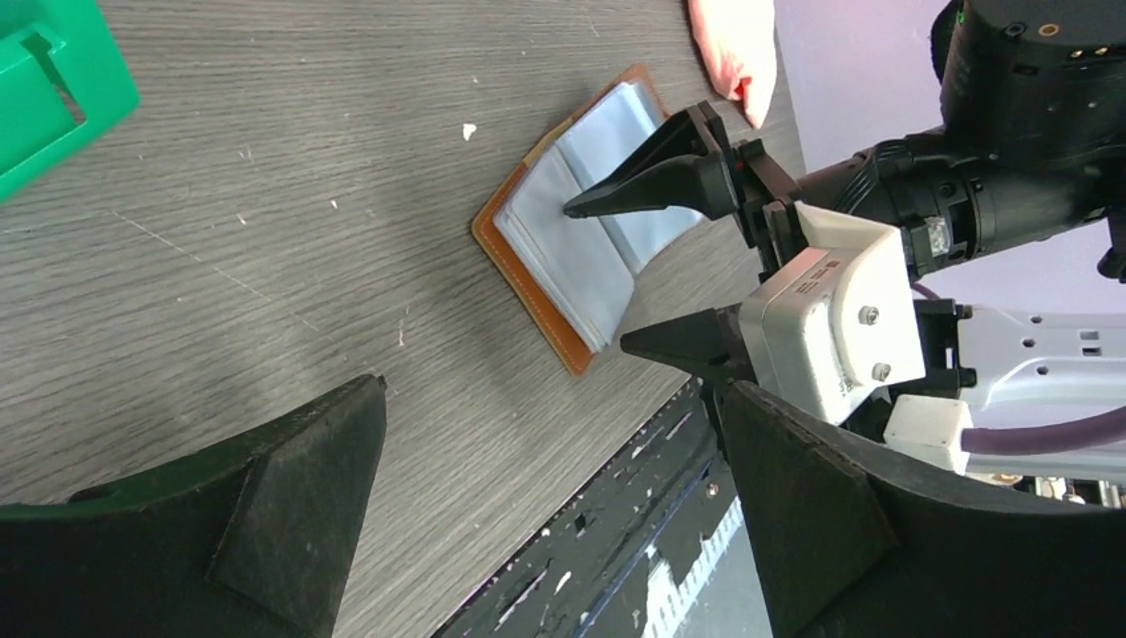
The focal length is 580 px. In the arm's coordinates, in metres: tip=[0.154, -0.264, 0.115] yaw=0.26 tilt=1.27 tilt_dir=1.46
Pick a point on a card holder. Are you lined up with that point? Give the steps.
Card holder: pixel (564, 339)
Spot straight below the gripper: (348, 409)
Offset right in the image ≈ 0.116 m
Offset up in the image ≈ 0.044 m
Image right, in the arm's axes = (cos(yaw), sin(yaw)) = (cos(0.26), sin(0.26)) = (0.966, 0.257)
Image up, in the arm's axes = (-sin(yaw), cos(yaw)) = (-0.257, 0.966)
Move = offset right × image right + offset up × image up = 0.116 × (0.966, 0.257) + 0.044 × (-0.257, 0.966) = (0.101, 0.072) m
New position = tip + move = (0.154, -0.264) + (0.101, 0.072) = (0.255, -0.192) m
Length of the move = √(0.101² + 0.072²) = 0.124 m
Lined up (within 0.02 m)? 0.124 ≥ 0.02, so no
